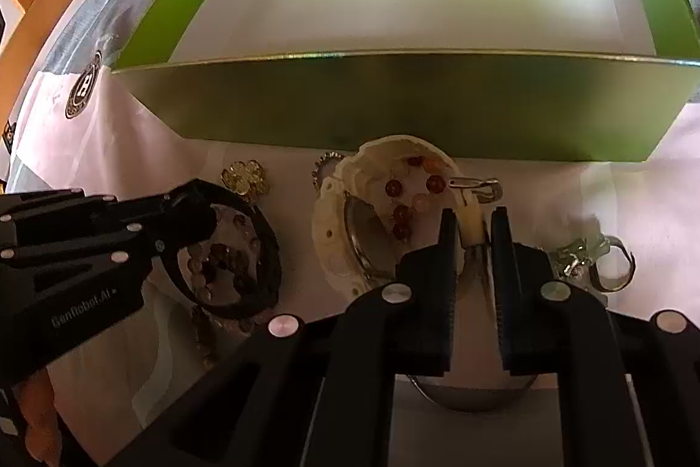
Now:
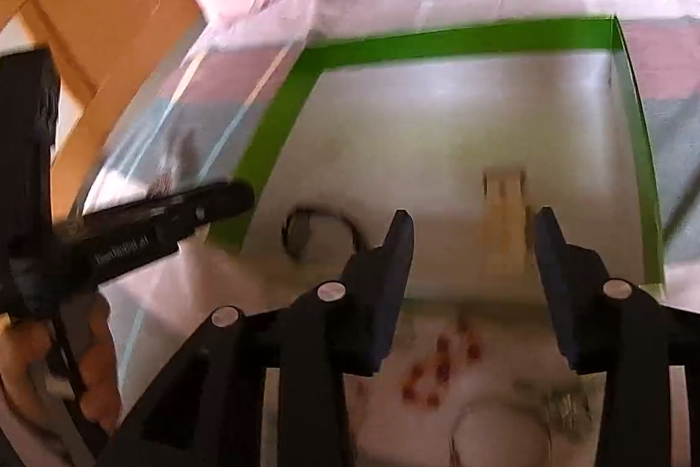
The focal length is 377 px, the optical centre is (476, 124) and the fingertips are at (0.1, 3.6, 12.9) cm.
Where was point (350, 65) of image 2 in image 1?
out of view
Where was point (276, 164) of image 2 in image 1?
[205, 0]
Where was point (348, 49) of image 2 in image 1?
out of view
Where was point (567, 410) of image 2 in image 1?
[570, 264]
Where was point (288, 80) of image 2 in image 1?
out of view
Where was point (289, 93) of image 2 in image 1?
out of view
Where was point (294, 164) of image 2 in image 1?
[229, 14]
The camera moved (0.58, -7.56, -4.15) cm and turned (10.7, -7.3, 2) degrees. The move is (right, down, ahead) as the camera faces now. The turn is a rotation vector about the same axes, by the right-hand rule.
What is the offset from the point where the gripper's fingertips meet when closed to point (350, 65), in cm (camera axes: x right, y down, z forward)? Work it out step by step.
In image 1: out of view, so can't triangulate
Depth by eye: about 33.6 cm
Right of the camera: about -11.8 cm
Down from the camera: about -5.5 cm
From the fingertips = (right, down, depth) - fingertips = (-11.8, -5.5, 33.6) - (0.1, 3.6, 12.9) = (-11.9, -9.1, 20.7) cm
Between the fingers? no
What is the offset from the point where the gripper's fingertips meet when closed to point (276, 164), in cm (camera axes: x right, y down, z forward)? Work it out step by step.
In image 1: (205, 0)
Lens distortion: too large to triangulate
Depth by eye: about 28.1 cm
Right of the camera: about -16.7 cm
Down from the camera: about 3.3 cm
From the fingertips = (right, down, depth) - fingertips = (-16.7, 3.3, 28.1) - (0.1, 3.6, 12.9) = (-16.8, -0.3, 15.2) cm
Between the fingers? no
